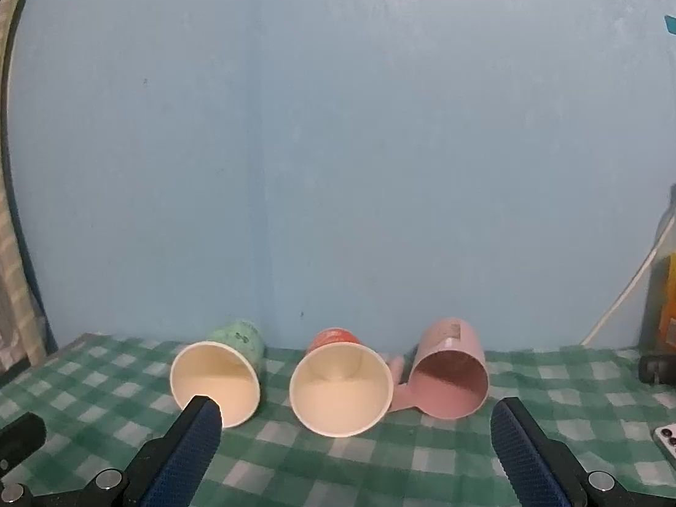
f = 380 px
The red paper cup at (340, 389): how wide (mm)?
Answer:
~87 millimeters
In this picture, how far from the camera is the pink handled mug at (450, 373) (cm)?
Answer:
~38.5 centimeters
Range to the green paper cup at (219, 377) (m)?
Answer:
~0.358 meters
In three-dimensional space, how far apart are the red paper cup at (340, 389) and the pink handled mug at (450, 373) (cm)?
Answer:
~12.0 centimeters
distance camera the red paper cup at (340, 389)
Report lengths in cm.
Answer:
~34.4 centimeters
